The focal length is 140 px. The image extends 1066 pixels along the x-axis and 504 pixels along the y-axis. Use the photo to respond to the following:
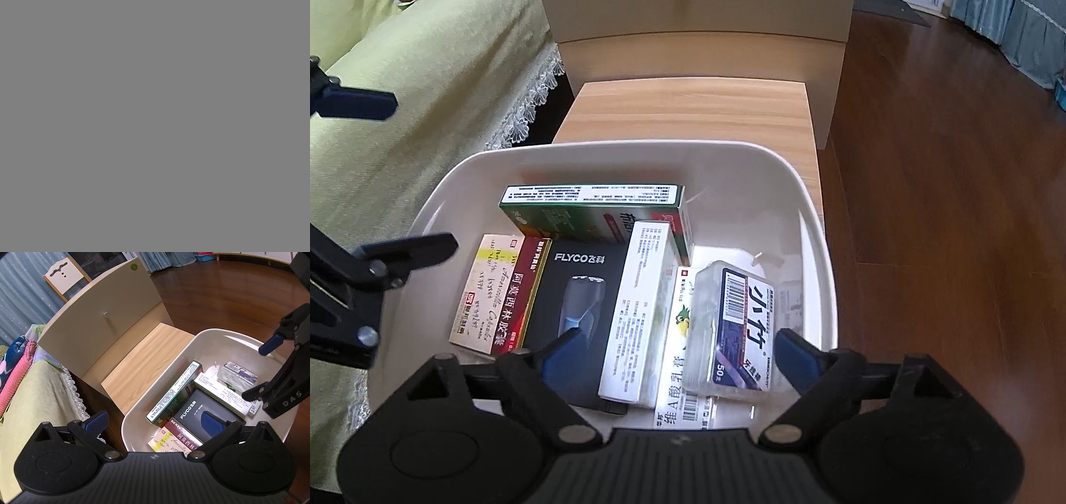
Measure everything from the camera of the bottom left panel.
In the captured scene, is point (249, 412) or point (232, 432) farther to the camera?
point (249, 412)

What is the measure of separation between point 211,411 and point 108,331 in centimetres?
35.7

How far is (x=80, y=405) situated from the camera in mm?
572

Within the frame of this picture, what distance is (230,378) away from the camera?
261 mm

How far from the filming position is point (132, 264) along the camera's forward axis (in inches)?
13.23

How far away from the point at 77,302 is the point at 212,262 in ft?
5.84

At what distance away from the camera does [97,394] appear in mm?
783

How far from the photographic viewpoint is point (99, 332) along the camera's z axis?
1.293 feet

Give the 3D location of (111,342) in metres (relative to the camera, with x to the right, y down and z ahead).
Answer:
(-0.140, -0.111, 0.435)

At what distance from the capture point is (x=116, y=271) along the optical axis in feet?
1.06

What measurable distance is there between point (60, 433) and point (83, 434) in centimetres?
2.2

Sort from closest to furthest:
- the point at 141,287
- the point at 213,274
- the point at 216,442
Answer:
1. the point at 216,442
2. the point at 141,287
3. the point at 213,274

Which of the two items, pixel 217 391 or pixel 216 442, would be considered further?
pixel 217 391

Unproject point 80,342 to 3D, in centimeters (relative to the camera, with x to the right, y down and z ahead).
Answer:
(-21.5, -10.4, 37.0)

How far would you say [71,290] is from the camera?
3.844 ft

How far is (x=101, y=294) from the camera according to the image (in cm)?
33.6

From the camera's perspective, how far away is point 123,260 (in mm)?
1614

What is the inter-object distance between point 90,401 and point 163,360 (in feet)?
1.89

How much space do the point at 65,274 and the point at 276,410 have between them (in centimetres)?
179.8

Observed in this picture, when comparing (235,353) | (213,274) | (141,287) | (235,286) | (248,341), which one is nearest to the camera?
(248,341)

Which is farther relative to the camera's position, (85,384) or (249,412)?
(85,384)

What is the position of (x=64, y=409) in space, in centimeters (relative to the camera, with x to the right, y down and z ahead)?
(-31.5, 10.9, 42.4)

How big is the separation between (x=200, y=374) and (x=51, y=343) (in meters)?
0.38
